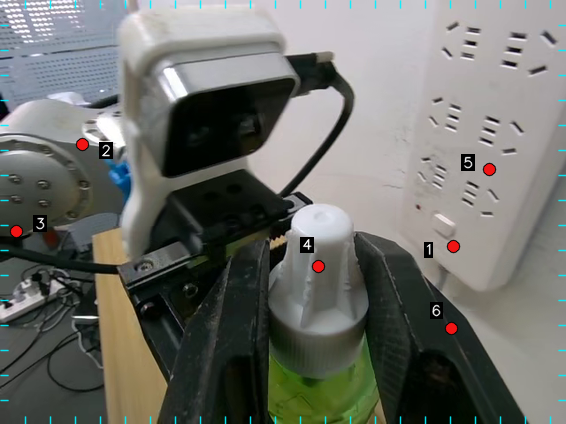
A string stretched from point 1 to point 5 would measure 0.07m.
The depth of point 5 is 0.20m.
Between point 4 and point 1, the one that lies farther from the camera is point 1.
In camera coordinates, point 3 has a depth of 0.19m.
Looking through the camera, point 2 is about 0.18m away.
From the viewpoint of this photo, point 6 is 0.06m away.
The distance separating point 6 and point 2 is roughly 0.19m.
